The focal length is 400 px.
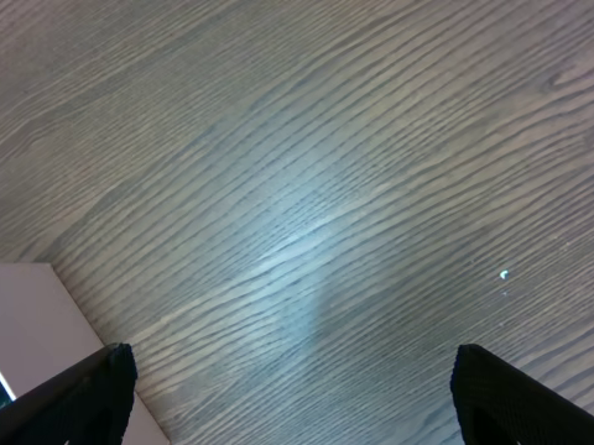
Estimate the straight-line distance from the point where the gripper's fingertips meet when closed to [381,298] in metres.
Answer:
0.23

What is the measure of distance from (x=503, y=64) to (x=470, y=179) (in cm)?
9.8

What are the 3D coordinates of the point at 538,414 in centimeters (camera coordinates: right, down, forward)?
(3.8, 3.0, 6.4)

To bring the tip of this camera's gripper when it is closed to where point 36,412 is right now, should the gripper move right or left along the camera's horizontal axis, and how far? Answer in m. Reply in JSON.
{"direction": "left", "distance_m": 0.038}

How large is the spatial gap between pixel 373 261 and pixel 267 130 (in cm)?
13.9

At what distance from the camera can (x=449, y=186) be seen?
31.7cm

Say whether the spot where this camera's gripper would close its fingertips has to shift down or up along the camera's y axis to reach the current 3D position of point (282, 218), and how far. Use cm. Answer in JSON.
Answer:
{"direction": "up", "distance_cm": 3.8}

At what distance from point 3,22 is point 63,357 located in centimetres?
33.0

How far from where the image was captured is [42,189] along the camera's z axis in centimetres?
35.5

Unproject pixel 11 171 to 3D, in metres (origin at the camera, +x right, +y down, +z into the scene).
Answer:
(-0.264, -0.048, 0.361)

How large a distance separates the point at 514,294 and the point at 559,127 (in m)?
0.13

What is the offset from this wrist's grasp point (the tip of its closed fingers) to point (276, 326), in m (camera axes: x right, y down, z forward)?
(-0.014, 0.048, 0.224)

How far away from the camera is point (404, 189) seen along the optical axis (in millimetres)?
320

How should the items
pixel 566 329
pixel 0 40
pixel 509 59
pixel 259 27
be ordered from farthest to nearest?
pixel 0 40 > pixel 259 27 > pixel 509 59 > pixel 566 329

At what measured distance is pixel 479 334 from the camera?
11.88 inches

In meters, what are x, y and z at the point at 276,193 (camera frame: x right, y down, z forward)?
(-0.017, -0.024, 0.331)

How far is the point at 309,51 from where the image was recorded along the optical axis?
1.124 ft

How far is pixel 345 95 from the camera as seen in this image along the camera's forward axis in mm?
335

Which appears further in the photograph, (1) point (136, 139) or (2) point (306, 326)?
(1) point (136, 139)

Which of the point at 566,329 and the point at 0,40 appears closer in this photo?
the point at 566,329

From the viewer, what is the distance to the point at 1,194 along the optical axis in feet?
1.18

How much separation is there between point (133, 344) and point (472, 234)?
287 mm

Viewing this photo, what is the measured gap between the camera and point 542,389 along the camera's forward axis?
70 millimetres

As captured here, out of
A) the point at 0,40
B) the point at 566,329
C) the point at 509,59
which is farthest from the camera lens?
the point at 0,40

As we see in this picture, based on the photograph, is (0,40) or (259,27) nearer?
(259,27)

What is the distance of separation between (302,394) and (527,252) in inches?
7.97

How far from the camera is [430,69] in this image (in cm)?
32.9
